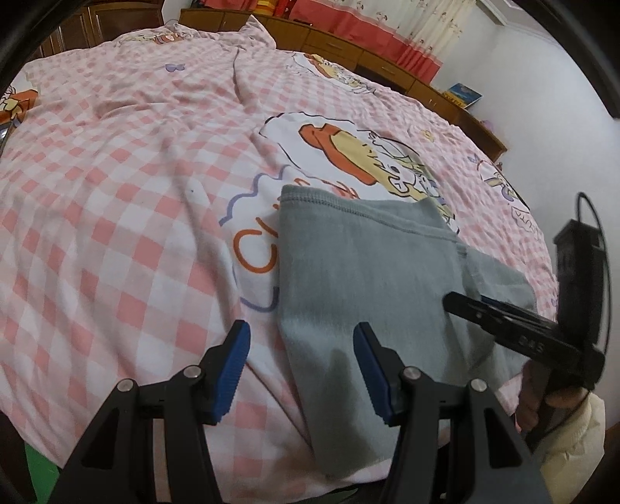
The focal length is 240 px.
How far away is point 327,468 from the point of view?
9.8 centimetres

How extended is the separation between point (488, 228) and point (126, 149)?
603 mm

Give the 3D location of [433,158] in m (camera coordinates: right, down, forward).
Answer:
(0.321, -0.258, 0.467)

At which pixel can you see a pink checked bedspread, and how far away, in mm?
(116, 217), 118 mm

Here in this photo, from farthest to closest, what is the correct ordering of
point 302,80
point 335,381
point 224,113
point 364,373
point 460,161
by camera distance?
1. point 460,161
2. point 302,80
3. point 224,113
4. point 335,381
5. point 364,373

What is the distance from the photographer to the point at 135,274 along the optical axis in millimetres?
113

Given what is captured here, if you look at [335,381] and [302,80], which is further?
[302,80]

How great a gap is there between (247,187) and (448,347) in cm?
21.1

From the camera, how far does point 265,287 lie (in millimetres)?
140

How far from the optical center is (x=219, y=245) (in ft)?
0.449

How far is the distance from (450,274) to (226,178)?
215 mm

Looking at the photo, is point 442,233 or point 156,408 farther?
point 442,233

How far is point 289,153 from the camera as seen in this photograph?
23.8cm

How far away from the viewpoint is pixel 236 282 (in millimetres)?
135

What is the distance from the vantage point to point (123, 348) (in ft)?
0.323

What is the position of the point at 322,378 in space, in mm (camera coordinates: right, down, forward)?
(12, 62, 119)

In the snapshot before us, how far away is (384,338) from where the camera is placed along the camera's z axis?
0.145 metres

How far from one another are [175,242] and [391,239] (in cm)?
15.3
